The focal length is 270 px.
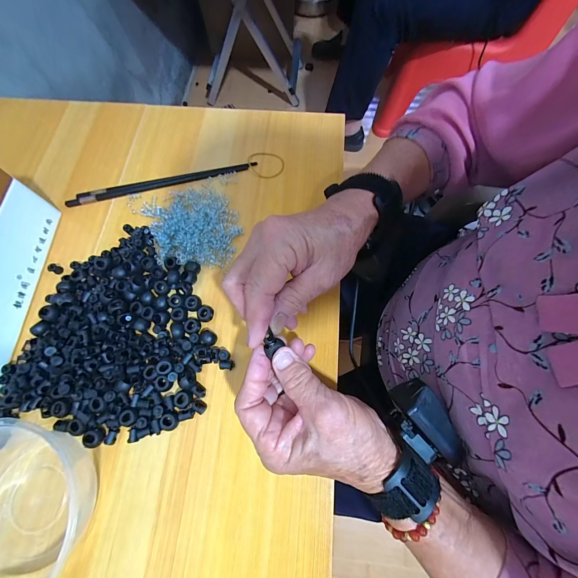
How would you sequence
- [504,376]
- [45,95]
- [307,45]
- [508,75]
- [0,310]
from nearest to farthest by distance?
[504,376] → [508,75] → [0,310] → [45,95] → [307,45]

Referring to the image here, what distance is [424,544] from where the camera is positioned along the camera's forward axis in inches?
7.08

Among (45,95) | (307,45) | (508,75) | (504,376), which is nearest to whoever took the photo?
(504,376)

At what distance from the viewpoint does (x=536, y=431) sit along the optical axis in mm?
179

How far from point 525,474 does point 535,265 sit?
0.144m

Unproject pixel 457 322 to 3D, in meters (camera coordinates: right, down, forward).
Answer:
(0.154, 0.030, 0.243)

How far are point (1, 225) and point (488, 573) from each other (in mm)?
523

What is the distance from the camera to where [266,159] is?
1.209ft

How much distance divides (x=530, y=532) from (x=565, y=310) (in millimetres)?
165

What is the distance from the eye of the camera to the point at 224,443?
25.7 cm

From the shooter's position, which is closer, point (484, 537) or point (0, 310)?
point (484, 537)

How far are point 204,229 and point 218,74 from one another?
106.8cm

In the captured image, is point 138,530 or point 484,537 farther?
point 138,530

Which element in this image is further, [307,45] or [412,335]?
[307,45]

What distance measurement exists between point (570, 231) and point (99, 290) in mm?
421

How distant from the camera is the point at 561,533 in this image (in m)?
0.172

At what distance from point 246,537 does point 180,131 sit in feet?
1.625

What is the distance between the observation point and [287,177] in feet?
1.177

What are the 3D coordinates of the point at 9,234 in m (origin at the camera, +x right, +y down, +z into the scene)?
(-0.308, -0.060, 0.295)

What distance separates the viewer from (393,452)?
0.194 m

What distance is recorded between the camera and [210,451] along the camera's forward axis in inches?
10.10

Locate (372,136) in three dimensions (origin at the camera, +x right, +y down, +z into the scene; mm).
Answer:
(323, -588, 1029)

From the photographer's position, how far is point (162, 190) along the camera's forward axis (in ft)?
1.150
